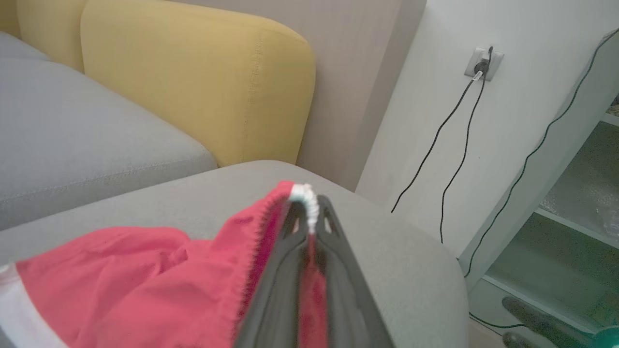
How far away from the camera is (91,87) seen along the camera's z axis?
0.763 metres

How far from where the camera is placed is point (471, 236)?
2.953ft

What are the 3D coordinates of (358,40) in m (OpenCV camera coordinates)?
(0.146, -0.436, 0.704)

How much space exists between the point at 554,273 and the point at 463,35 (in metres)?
0.876

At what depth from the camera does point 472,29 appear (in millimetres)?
743

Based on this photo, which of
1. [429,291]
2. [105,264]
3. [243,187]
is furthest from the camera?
[243,187]

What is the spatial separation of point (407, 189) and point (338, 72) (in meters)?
0.544

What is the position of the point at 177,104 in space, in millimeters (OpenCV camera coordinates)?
(-410, -249, 724)

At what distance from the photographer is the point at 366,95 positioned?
2.424 ft

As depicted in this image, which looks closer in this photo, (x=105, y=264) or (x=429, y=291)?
(x=105, y=264)

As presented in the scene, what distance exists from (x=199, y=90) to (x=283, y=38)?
0.272 meters

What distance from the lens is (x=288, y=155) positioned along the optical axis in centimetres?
83.8

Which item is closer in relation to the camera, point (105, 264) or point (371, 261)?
point (105, 264)

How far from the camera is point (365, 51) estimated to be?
2.308 feet

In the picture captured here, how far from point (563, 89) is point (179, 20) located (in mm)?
1150

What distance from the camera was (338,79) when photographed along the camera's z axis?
0.769 metres

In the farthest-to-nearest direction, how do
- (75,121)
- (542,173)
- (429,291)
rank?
(542,173) > (75,121) > (429,291)

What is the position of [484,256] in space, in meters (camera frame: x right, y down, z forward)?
(0.529, 0.218, 0.701)

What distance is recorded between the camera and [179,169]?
54.2cm

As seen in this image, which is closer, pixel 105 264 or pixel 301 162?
pixel 105 264

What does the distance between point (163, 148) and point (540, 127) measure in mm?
1079

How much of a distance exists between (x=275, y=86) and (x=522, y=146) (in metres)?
0.805

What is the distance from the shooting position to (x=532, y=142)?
72.9 cm
